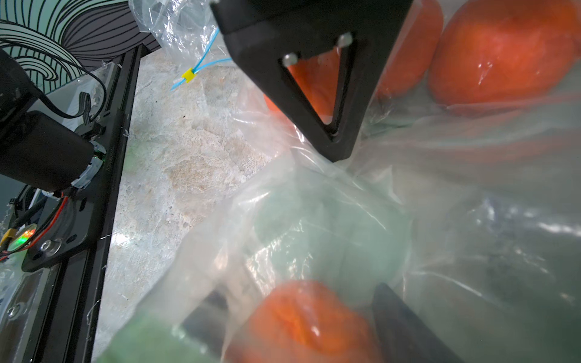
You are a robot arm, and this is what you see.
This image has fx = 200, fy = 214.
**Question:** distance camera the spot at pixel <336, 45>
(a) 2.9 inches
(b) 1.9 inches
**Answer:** a

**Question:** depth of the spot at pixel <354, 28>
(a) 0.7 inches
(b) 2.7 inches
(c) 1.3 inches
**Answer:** b

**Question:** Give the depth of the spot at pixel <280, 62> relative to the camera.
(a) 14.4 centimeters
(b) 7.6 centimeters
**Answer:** b

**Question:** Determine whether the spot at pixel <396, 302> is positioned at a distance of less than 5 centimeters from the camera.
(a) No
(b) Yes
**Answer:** a

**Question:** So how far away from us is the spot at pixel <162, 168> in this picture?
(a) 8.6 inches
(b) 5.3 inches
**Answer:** a

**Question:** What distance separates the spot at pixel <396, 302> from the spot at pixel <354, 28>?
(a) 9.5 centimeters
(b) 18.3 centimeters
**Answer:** a

